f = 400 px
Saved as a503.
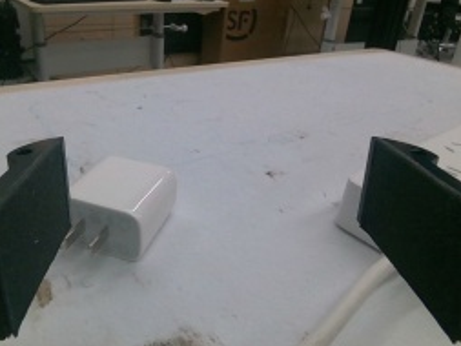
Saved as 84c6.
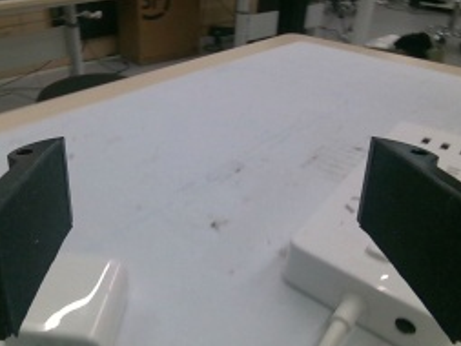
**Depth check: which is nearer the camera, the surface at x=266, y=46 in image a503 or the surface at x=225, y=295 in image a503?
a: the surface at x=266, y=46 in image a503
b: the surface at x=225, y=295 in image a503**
b

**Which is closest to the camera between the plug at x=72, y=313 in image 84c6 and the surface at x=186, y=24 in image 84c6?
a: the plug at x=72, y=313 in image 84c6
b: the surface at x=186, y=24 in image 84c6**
a

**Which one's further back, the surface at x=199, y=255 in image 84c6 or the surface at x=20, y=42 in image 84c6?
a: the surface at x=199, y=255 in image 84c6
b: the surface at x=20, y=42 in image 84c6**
b

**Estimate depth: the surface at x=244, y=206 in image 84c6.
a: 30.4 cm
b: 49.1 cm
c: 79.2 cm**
a

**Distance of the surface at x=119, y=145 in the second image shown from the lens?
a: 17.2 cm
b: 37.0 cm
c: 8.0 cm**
b

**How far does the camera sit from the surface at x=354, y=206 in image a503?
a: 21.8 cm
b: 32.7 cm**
a

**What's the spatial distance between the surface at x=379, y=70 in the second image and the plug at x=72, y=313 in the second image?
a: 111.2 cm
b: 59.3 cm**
b

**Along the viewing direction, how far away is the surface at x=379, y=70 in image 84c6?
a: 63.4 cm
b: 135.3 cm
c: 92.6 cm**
a

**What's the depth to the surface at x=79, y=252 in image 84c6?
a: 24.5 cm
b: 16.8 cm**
a

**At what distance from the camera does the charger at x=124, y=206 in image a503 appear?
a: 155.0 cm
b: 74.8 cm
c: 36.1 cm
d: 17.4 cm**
d

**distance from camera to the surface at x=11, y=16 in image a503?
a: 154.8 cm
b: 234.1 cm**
b

